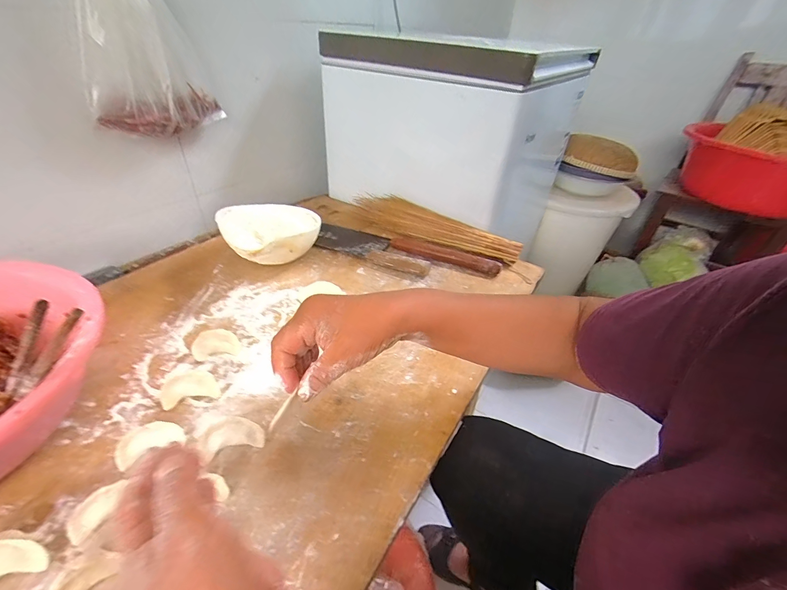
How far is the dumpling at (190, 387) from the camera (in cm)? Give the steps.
Edge pixels: (158, 397), (218, 383)
Physical size parallel to the image plane ~ 7.4 cm
Size in the image = sqrt((218 - 158)**2 + (397 - 383)**2) = 62 px
Focal length ~ 350 px
Depth = focal length * physical size / size in the image = 350 * 7.4 / 62 = 41.8 cm
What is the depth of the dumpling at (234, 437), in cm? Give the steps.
Edge pixels: (198, 449), (263, 428)
Physical size parallel to the image plane ~ 7.4 cm
Size in the image = sqrt((263 - 198)**2 + (449 - 428)**2) = 68 px
Depth = focal length * physical size / size in the image = 350 * 7.4 / 68 = 38.1 cm
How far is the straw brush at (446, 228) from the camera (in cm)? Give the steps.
Edge pixels: (353, 203), (522, 251)
Physical size parallel to the image plane ~ 38.5 cm
Size in the image = sqrt((522 - 353)**2 + (251 - 203)**2) = 176 px
Depth = focal length * physical size / size in the image = 350 * 38.5 / 176 = 76.6 cm
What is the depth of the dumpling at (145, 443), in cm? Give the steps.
Edge pixels: (114, 464), (183, 429)
Physical size parallel to the image plane ~ 8.2 cm
Size in the image = sqrt((183 - 114)**2 + (464 - 429)**2) = 77 px
Depth = focal length * physical size / size in the image = 350 * 8.2 / 77 = 37.3 cm
